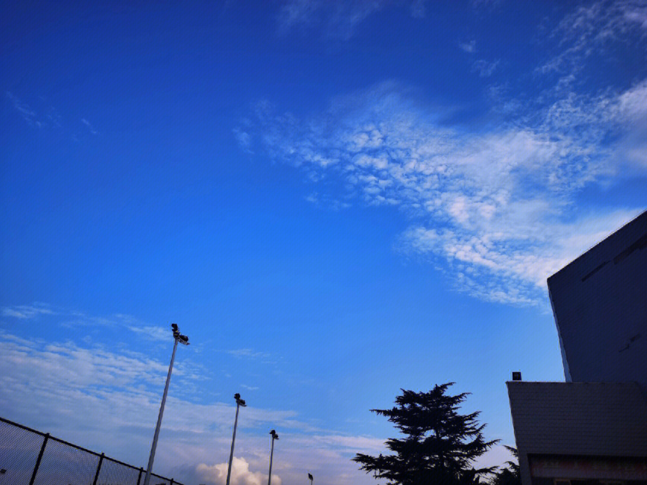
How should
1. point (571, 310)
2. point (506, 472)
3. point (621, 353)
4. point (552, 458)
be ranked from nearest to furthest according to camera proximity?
point (552, 458) → point (621, 353) → point (571, 310) → point (506, 472)

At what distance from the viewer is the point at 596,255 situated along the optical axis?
29293 millimetres

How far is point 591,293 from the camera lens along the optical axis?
95.7 feet

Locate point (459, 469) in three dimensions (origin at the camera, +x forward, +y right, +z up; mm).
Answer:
(34510, 11499, -19186)

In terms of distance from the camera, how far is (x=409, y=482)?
34.6m

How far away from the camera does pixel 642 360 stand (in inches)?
927

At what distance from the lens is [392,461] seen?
36.6 meters

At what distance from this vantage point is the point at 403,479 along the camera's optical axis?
35.5 metres

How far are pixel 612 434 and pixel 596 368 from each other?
23.3 ft

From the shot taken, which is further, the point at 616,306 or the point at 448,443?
the point at 448,443

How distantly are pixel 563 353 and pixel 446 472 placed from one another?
530 inches

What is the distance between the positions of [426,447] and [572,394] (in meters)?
17.1

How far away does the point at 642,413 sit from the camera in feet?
72.8

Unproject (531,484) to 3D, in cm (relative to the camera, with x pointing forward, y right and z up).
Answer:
(2048, 1043, -1213)

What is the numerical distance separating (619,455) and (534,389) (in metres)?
4.65

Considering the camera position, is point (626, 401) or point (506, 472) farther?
point (506, 472)

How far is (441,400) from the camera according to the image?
39.3 meters

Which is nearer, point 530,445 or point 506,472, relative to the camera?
point 530,445

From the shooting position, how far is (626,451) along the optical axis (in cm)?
2093

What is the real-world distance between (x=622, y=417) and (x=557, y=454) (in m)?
4.52

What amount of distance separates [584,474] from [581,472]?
12cm

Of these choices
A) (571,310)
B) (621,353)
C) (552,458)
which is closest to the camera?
(552,458)

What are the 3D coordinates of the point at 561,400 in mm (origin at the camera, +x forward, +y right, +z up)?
(23103, 13459, -8911)
